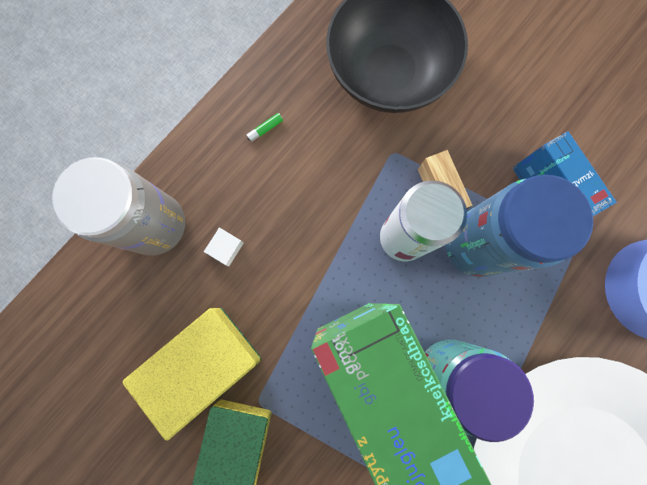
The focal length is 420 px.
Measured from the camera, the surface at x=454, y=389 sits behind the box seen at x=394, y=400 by 7.7cm.
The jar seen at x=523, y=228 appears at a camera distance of 30.7cm.
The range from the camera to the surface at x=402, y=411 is 25.1cm.
